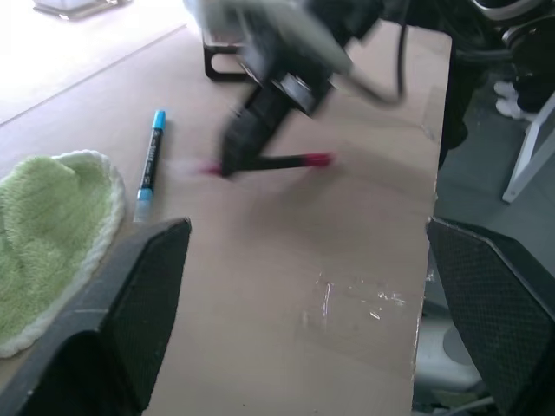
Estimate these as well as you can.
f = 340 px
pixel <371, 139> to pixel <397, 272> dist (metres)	0.156
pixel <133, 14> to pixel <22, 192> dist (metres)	0.426
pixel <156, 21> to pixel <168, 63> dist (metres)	0.146
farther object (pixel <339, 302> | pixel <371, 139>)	pixel <371, 139>
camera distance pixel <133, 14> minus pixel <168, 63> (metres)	0.101
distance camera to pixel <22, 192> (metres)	0.207
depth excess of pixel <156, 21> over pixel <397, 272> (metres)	0.277
